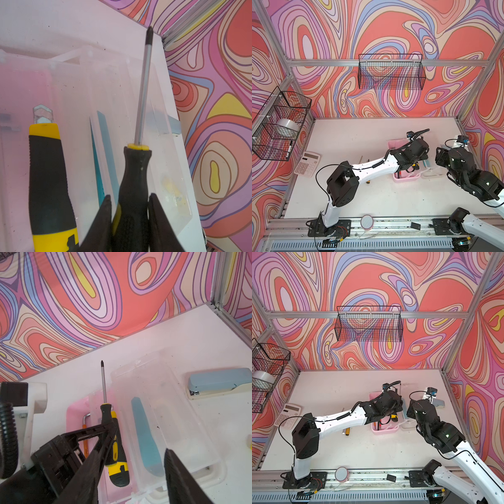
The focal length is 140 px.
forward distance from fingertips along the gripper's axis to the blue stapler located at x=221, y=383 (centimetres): 22.5
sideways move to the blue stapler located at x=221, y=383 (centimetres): right: 22.0
